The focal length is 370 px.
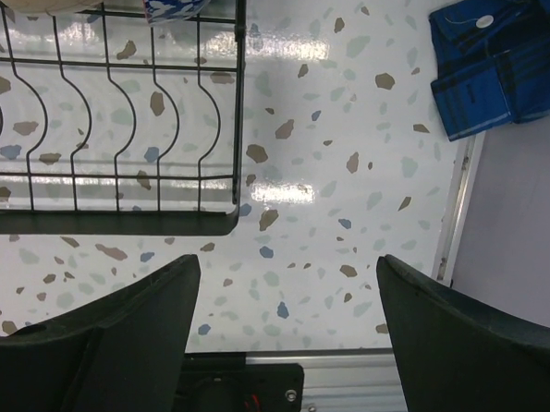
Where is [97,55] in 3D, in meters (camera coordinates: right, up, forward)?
(-0.148, 0.126, 0.311)

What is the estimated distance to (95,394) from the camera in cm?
7.2

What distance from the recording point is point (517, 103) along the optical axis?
30.8 cm

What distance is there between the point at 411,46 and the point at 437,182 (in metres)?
0.135

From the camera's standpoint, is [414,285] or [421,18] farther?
[421,18]

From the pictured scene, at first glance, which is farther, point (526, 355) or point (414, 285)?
point (414, 285)

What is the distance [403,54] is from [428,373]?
1.011 feet

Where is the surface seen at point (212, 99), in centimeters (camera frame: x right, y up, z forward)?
(-5.5, 9.4, 32.7)

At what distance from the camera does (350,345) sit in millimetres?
422

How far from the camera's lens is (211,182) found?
350 millimetres

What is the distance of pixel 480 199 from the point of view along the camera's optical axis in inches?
15.97

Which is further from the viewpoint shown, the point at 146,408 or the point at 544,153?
the point at 544,153

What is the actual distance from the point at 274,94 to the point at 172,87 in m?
0.089

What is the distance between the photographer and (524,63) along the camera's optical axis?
0.297 m

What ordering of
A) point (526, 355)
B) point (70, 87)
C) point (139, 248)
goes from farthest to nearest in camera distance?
point (139, 248) → point (70, 87) → point (526, 355)

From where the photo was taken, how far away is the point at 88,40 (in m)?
0.308

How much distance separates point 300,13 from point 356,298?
292 millimetres

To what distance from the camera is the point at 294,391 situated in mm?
424

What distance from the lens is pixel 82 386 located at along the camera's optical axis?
6.8 cm

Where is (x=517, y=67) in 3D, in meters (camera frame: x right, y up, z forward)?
(0.204, 0.117, 0.299)

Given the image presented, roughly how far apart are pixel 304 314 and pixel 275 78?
0.821ft

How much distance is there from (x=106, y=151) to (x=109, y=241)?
89 millimetres

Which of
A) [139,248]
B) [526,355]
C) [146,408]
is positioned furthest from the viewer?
[139,248]
